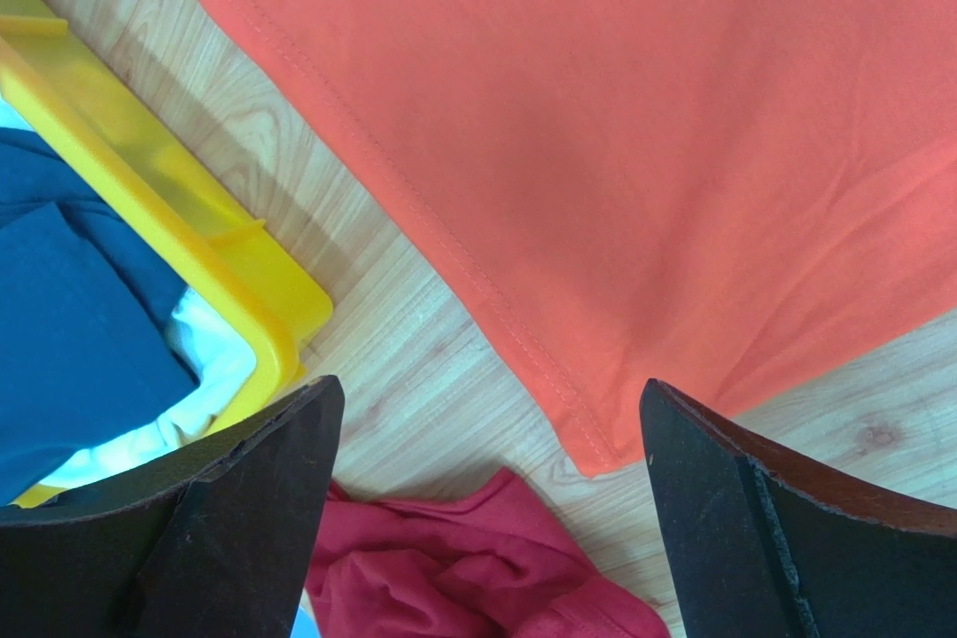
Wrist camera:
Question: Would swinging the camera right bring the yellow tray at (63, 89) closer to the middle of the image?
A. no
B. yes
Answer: A

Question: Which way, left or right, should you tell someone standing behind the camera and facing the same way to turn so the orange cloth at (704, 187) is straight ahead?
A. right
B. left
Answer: A

